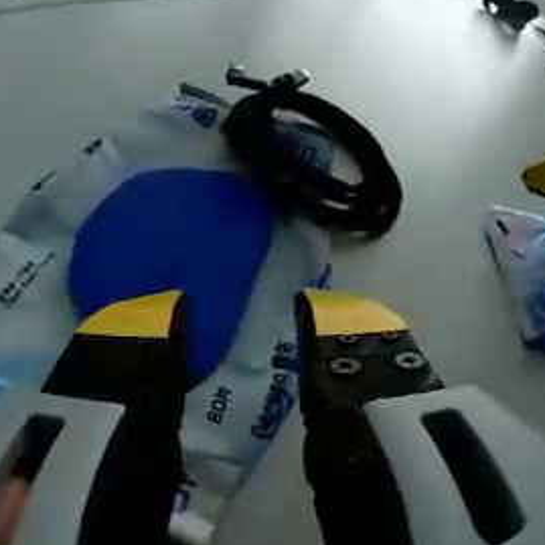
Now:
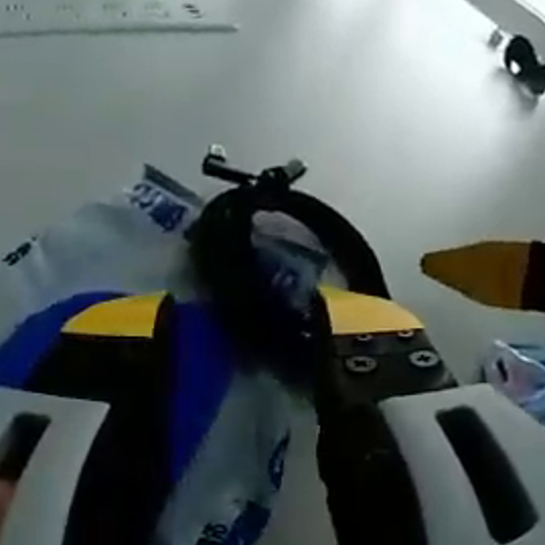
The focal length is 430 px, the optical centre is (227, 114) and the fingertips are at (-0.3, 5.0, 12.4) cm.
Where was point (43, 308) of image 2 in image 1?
[118, 186]
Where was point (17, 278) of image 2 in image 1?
[95, 165]
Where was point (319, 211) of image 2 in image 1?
[325, 109]
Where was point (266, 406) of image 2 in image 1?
[307, 248]
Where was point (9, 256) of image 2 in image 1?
[86, 149]
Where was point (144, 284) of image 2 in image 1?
[196, 162]
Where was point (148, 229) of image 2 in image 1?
[191, 127]
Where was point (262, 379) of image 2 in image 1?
[300, 226]
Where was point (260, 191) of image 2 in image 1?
[275, 93]
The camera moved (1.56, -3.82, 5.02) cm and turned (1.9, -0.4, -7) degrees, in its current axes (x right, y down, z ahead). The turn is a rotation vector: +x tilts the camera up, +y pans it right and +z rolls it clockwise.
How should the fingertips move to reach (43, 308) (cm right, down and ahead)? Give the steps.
Match in image 1: (118, 186)
Lens distortion: too large to triangulate
Estimated depth: about 13.2 cm
Right of the camera: about -6.6 cm
Down from the camera: about 6.9 cm
Offset = (right, down, depth) - fingertips = (-6.6, 6.9, 13.2) - (-0.3, 5.0, 12.4) = (-6.3, 1.9, 0.8) cm
If I closed now, would that point be between the fingertips? no
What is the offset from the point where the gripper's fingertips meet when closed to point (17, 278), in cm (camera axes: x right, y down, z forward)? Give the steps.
Match in image 1: (95, 165)
Lens distortion: too large to triangulate
Estimated depth: about 13.5 cm
Right of the camera: about -7.7 cm
Down from the camera: about 6.0 cm
Offset = (right, down, depth) - fingertips = (-7.7, 6.0, 13.5) - (-0.3, 5.0, 12.4) = (-7.4, 1.0, 1.1) cm
If I closed now, would that point be between the fingertips? no
